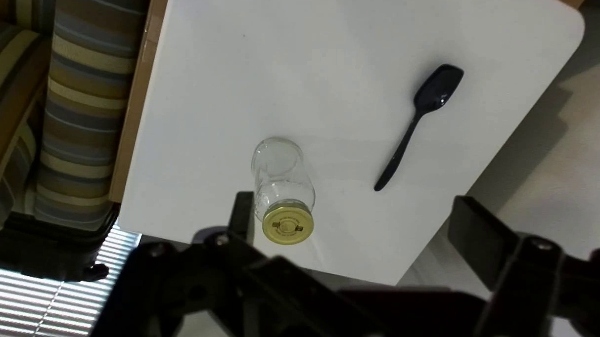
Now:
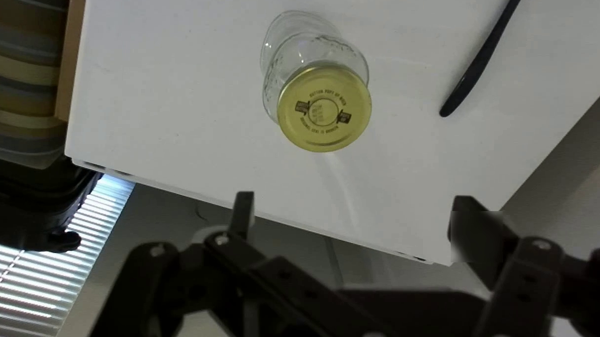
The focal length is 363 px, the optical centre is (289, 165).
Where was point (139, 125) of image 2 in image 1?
[169, 205]
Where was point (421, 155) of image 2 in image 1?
[364, 215]
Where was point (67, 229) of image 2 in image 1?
[96, 261]
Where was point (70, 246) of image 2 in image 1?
[101, 276]
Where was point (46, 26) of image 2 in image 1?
[104, 143]
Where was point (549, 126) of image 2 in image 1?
[450, 192]
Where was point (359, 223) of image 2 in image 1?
[325, 260]
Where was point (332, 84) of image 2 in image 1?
[291, 214]
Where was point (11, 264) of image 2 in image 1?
[56, 293]
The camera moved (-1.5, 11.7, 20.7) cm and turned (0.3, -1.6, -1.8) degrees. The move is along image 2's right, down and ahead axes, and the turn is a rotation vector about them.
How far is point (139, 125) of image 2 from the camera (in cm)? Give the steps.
Match in image 1: (169, 205)
Lens distortion: small
With the camera's turn undone = (169, 205) rotated by (-0.3, 1.6, 1.8) degrees = (179, 203)
Shift in y = 203 − 125 = 78 px
Pixels from centre = 203 − 165 = 38 px
Depth = (focal length × move down − pixels from centre × move ahead) ÷ shift = (363 × 11.7 − 38 × 20.7) ÷ 78 = (4247.1 − 786.6) ÷ 78 = 3460.5 ÷ 78 = 44.4 cm
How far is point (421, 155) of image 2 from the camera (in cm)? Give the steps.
Match in image 1: (364, 215)
Lens distortion: small
With the camera's turn undone = (364, 215) rotated by (-0.3, 1.6, 1.8) degrees = (373, 220)
Shift in y = 220 − 155 = 65 px
Pixels from centre = 220 − 165 = 55 px
Depth = (focal length × move down − pixels from centre × move ahead) ÷ shift = (363 × 11.7 − 55 × 20.7) ÷ 65 = (4247.1 − 1138.5) ÷ 65 = 3108.6 ÷ 65 = 47.8 cm
